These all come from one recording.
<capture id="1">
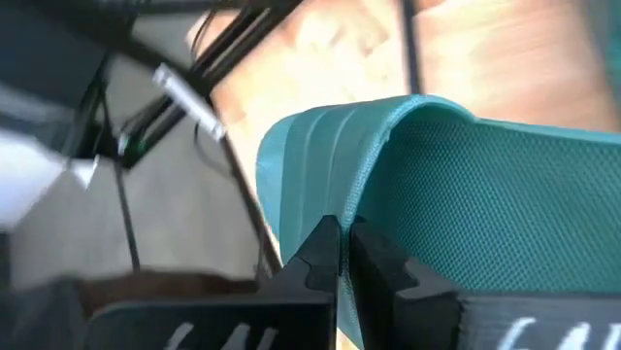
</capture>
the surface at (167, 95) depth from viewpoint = 26.8 inches
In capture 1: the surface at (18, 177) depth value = 106.3 inches
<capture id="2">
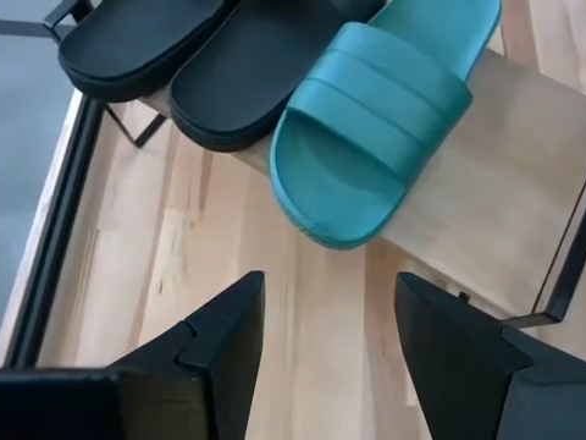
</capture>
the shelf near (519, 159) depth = 11.7 inches
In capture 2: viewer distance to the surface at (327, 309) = 15.9 inches
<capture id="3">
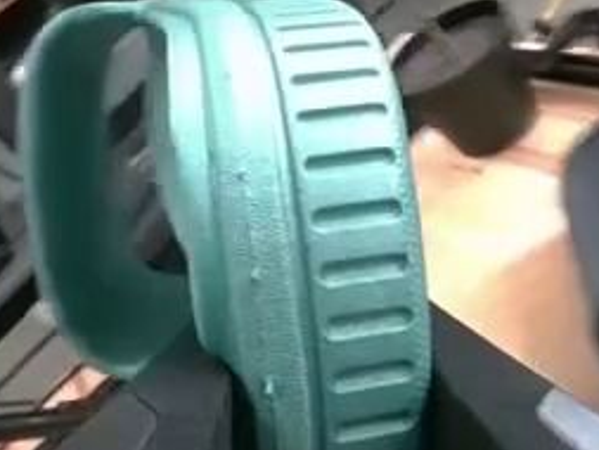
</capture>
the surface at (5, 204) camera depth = 47.3 inches
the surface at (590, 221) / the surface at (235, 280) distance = 10.3 inches
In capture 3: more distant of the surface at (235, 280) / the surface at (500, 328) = the surface at (500, 328)
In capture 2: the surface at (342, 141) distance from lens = 10.4 inches
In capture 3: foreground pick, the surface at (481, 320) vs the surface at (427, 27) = the surface at (481, 320)
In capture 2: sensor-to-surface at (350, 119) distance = 9.4 inches
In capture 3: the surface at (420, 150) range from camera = 30.5 inches
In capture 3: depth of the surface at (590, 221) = 12.3 inches
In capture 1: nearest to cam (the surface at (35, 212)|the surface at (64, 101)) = the surface at (64, 101)
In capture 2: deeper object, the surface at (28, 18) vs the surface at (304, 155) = the surface at (28, 18)
